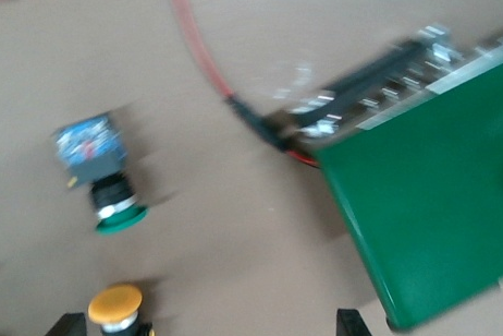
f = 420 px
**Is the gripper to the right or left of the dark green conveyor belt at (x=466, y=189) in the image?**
left

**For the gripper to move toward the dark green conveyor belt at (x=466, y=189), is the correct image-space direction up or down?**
up

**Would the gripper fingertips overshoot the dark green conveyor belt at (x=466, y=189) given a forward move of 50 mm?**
no

